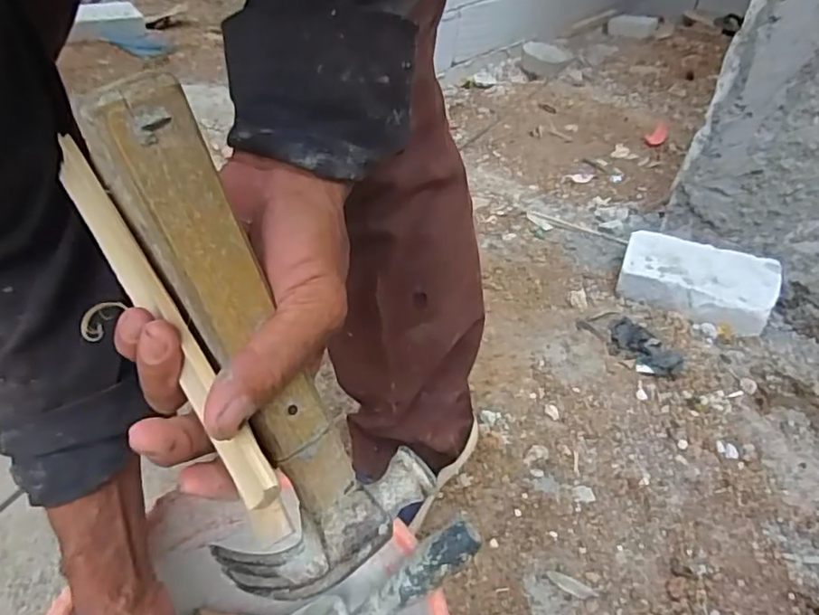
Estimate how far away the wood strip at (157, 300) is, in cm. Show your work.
Endpoints: (64, 137), (282, 536)
True size ≈ 21.0 cm
Apparent size = √((282 − 64)² + (536 − 137)²) = 455 px
Focal length ≈ 600 px
Depth = focal length × true size ÷ apparent size = 600 × 21.0 ÷ 455 = 27.7 cm
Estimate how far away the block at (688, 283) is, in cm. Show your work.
Endpoints: (621, 265), (777, 301)
True size ≈ 31.5 cm
Apparent size = √((777 − 621)² + (301 − 265)²) = 160 px
Depth = focal length × true size ÷ apparent size = 600 × 31.5 ÷ 160 = 118.1 cm
